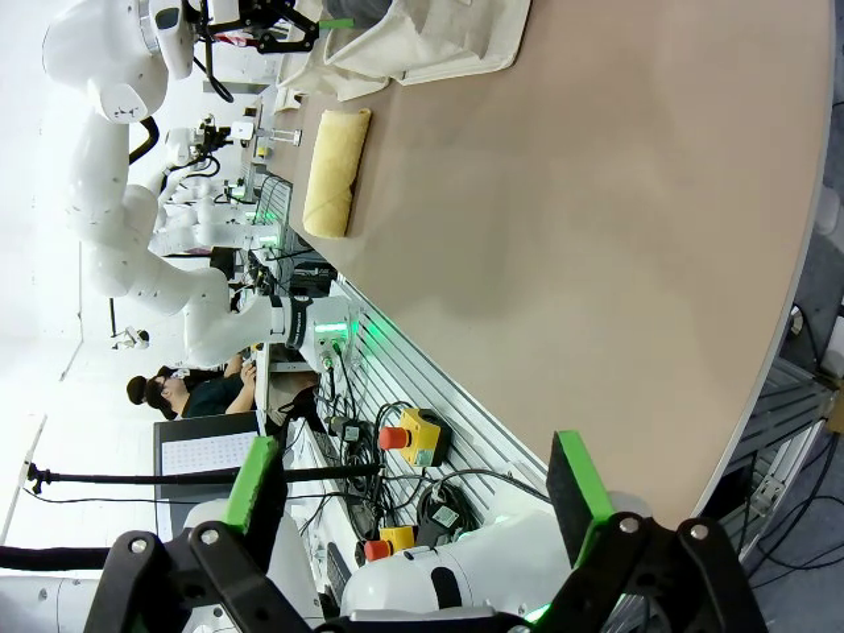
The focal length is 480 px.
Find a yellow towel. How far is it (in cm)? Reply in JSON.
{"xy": [340, 135], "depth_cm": 70.6}
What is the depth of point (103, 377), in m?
4.190
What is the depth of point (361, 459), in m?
1.041
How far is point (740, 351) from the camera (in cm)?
22.5
